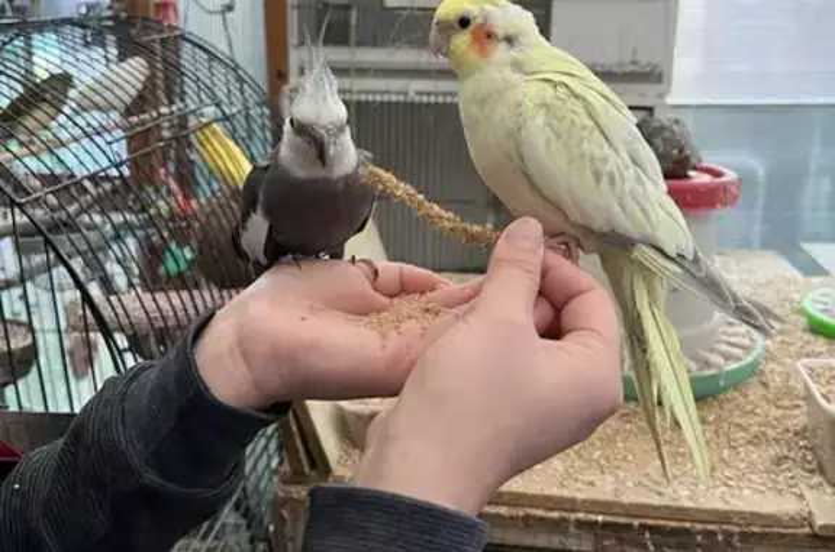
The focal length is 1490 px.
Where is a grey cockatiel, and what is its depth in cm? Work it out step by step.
Pixel: (306, 180)
Endpoints: (260, 273), (321, 52)
Span in pixels = √((321 − 260)² + (273 − 52)²) = 229 px
Physical span ≈ 14.3 cm
Distance = focal length × physical span / span in pixels = 1490 × 14.3 / 229 = 93.0 cm
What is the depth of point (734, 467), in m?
1.191
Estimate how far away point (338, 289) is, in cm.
88.6
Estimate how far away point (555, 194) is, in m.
0.910
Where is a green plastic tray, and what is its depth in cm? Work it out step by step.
Pixel: (713, 375)
Endpoints: (625, 399), (758, 362)
Span in pixels = √((758 − 625)² + (399 − 362)²) = 138 px
Physical span ≈ 12.1 cm
Distance = focal length × physical span / span in pixels = 1490 × 12.1 / 138 = 130.6 cm
